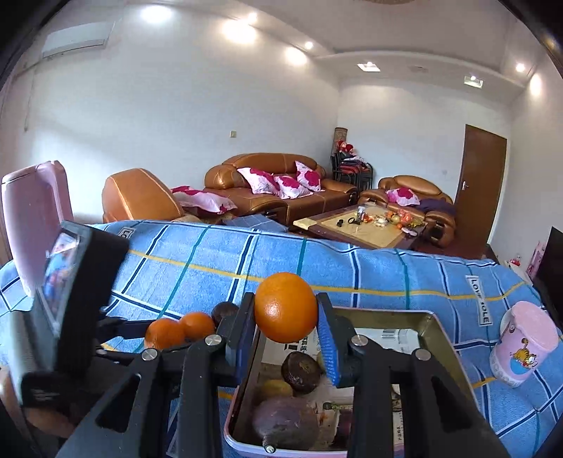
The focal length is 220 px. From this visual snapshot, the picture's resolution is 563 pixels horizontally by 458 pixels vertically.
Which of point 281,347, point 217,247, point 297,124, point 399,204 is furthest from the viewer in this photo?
point 297,124

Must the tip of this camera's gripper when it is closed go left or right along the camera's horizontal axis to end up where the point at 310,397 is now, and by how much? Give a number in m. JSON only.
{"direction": "right", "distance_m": 0.023}

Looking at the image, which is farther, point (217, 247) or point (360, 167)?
point (360, 167)

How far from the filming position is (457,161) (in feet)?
8.81

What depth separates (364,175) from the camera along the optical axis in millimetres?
3572

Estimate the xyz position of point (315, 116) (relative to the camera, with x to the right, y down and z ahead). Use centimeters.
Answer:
(57.2, -225.5, 339.0)

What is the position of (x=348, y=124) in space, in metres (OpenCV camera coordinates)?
(1.328, -2.404, 3.818)

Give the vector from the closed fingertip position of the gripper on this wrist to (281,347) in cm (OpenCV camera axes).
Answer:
(-0.4, 7.4, 8.1)

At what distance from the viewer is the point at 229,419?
0.327 ft

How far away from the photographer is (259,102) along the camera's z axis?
2498 millimetres

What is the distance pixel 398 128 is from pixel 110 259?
4.40m

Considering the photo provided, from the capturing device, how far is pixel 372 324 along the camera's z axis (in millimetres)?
223

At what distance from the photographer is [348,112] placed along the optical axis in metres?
3.73

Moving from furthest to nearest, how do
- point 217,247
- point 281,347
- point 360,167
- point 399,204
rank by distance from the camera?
point 360,167, point 399,204, point 217,247, point 281,347

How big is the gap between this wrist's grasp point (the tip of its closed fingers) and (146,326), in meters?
0.16

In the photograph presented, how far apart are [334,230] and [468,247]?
2882 millimetres

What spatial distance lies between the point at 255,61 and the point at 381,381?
328.5 cm

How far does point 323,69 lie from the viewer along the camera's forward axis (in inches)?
121.78

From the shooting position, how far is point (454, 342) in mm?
198

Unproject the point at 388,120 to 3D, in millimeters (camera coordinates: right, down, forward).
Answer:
(1998, -2316, 3288)

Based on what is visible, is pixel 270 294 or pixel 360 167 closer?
pixel 270 294

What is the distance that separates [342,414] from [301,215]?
87.42 inches

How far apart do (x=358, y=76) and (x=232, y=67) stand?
2844mm

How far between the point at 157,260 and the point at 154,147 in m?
2.13

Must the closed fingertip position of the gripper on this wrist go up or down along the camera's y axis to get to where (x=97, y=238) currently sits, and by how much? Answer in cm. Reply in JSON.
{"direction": "up", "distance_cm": 3.9}

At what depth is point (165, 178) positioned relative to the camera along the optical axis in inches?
78.82

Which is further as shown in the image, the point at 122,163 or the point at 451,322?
the point at 122,163
